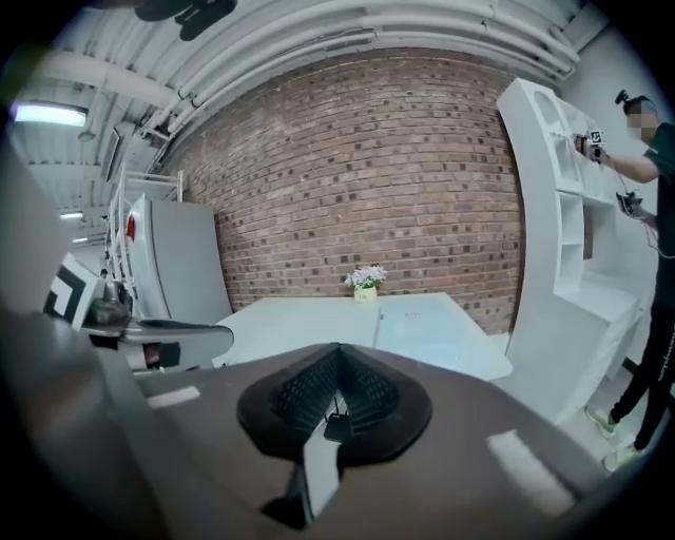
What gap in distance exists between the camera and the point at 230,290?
3.872ft

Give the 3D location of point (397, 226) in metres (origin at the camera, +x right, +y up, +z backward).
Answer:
(0.306, 0.219, -0.821)

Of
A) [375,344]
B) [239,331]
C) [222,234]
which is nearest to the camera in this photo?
[375,344]

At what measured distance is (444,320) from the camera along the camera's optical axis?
0.557 m

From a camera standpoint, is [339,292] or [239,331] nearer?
[239,331]

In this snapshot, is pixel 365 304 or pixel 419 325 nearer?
pixel 419 325

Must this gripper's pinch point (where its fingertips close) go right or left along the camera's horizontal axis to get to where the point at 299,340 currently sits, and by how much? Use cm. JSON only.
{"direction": "left", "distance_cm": 15.2}

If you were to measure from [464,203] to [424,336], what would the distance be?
0.744 metres

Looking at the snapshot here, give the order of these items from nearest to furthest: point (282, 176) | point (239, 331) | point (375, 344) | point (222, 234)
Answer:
point (375, 344) < point (239, 331) < point (282, 176) < point (222, 234)

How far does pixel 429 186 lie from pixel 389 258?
460mm

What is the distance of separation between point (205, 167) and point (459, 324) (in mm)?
2075

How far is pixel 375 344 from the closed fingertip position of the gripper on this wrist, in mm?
478

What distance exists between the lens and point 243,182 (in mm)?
973

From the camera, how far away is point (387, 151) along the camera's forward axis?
0.748 meters

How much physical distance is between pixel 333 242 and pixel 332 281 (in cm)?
23.6

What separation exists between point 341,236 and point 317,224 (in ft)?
0.521

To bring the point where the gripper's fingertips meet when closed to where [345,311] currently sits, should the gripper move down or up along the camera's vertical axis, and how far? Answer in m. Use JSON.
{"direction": "down", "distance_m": 0.167}

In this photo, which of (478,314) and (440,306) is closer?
(440,306)

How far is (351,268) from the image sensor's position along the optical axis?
92.0 centimetres

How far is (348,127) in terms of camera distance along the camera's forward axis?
29.93 inches

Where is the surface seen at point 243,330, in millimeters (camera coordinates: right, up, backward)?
(-457, -301, -649)

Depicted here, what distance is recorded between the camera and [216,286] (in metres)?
1.024

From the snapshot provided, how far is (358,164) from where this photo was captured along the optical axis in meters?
0.797

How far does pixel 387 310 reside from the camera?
72.0 cm

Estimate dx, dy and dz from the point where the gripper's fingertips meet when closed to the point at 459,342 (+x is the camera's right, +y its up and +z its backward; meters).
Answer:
(0.399, -0.197, -0.318)

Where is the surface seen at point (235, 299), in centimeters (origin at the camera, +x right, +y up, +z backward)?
(-88.0, -27.3, -118.2)

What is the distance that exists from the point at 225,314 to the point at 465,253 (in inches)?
67.39
